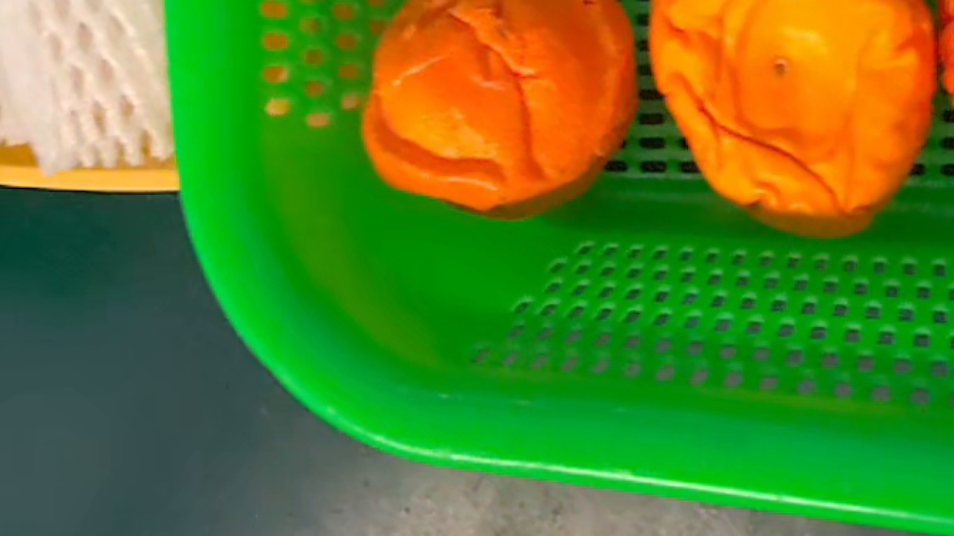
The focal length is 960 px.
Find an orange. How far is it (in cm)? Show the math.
Position in the image: (788, 7)
Edges: (678, 123), (923, 0)
Apparent size = sqrt((923 - 678)^2 + (123 - 0)^2) = 274 px
Physical size ≈ 5.7 cm
Depth = focal length * physical size / apparent size = 960 * 5.7 / 274 = 20.0 cm
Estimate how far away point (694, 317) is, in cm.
22.7
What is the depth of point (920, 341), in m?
0.208
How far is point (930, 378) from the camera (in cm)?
19.0
